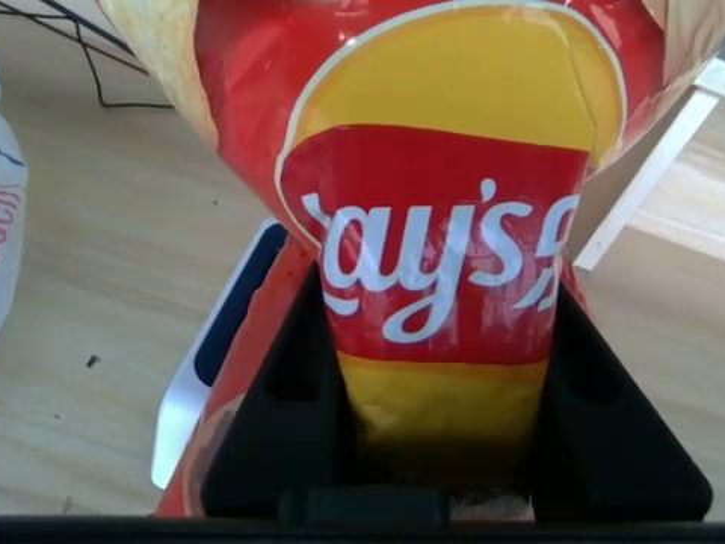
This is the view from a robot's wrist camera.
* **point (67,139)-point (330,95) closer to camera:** point (330,95)
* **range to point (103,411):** 22 centimetres
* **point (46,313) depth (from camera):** 25 centimetres
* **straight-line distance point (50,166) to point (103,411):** 20 centimetres
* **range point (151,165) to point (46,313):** 14 centimetres
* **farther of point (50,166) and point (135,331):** point (50,166)
